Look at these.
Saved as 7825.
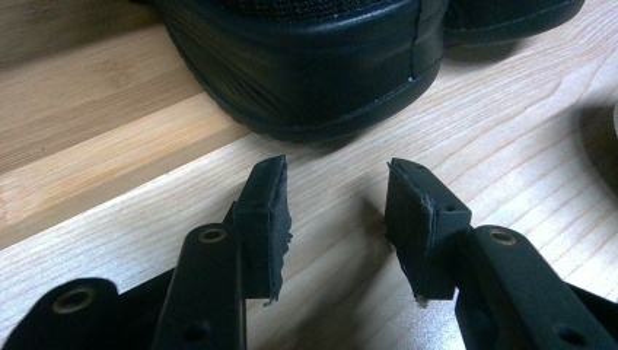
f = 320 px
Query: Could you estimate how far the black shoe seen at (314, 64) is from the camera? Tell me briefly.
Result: Depth: 8.1 cm.
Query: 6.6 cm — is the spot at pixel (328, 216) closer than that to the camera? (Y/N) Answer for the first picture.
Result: N.
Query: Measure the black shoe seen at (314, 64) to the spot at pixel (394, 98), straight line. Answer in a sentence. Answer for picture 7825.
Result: It comes to 2.8 cm.
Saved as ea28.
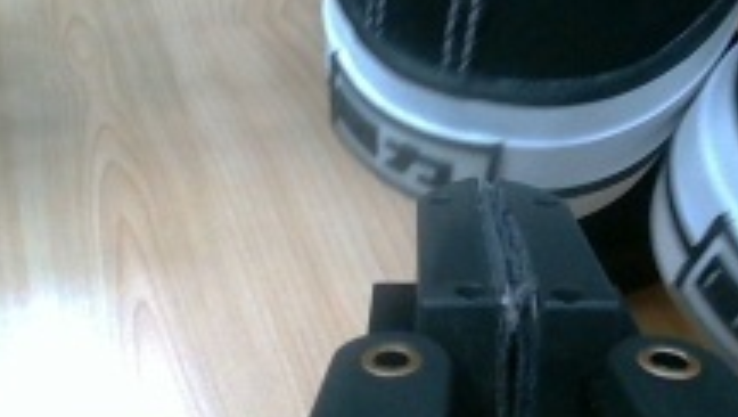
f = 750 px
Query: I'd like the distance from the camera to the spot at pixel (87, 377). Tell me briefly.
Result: 32.6 cm or so.
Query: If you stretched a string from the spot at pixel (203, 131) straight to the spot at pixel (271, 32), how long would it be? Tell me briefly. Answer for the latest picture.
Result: About 8.5 cm, straight-line.
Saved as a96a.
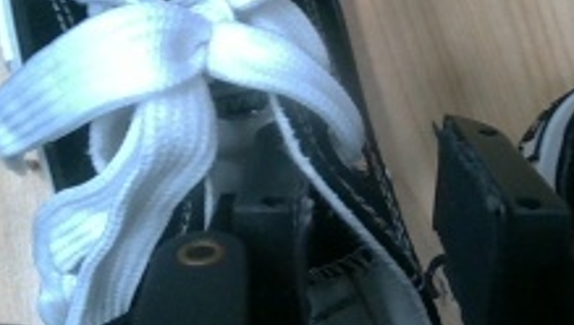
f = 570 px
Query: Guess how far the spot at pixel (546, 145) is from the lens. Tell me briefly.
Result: Roughly 13.9 cm from the viewpoint.
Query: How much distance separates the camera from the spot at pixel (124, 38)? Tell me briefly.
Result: Looks like 7.7 cm.
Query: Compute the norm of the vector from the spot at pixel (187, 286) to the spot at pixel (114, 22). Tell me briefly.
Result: About 3.6 cm apart.
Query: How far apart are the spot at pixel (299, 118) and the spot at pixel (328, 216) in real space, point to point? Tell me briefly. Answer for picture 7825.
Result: approx 3.6 cm
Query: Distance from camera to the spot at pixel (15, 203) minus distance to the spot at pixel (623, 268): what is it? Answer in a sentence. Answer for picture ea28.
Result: The spot at pixel (15, 203) is farther by 5.4 cm.
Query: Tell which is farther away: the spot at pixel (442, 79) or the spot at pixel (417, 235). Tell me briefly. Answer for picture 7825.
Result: The spot at pixel (442, 79), by depth.
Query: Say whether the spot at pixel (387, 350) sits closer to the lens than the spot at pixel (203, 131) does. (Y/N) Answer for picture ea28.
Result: Y.
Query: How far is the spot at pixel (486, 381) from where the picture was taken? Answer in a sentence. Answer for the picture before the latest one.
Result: I'd estimate 8.3 cm.
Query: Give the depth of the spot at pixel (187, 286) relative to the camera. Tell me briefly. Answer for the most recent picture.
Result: Maybe 6.7 cm.
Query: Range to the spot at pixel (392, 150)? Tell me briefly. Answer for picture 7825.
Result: Approximately 12.4 cm.
